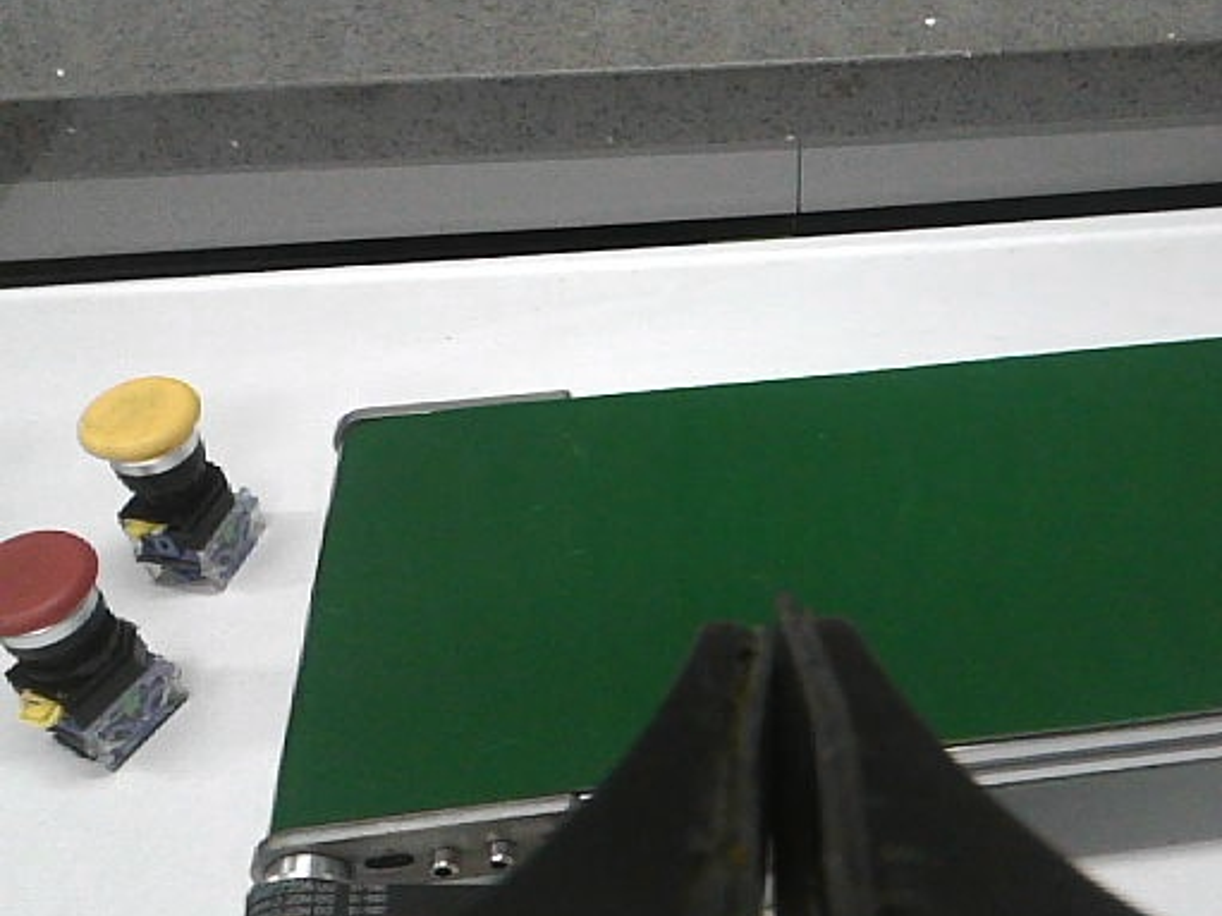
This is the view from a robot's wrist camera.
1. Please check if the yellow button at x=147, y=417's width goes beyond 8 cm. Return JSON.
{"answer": false}
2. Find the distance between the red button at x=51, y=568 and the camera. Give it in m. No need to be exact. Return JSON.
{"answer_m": 0.35}
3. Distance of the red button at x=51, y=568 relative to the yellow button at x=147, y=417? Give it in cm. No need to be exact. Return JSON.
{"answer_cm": 6}
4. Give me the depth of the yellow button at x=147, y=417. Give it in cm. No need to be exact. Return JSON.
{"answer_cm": 39}
